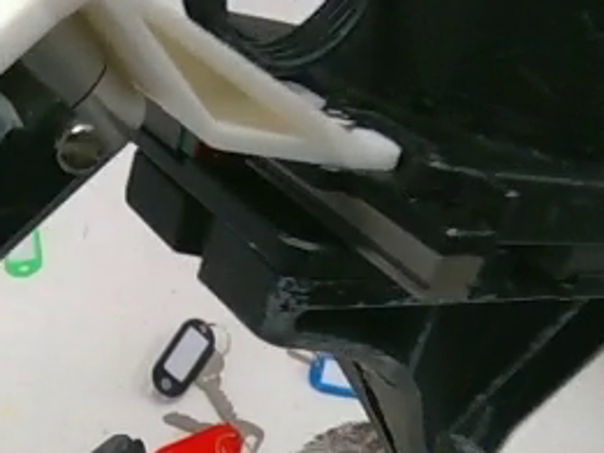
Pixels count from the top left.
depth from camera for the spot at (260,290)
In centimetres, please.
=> 13.2 cm
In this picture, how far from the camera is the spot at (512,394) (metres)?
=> 0.205 m
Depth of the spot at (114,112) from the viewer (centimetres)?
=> 10.8 cm
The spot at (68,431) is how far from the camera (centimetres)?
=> 45.6 cm
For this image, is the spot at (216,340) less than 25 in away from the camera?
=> yes
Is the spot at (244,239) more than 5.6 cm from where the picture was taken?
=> yes
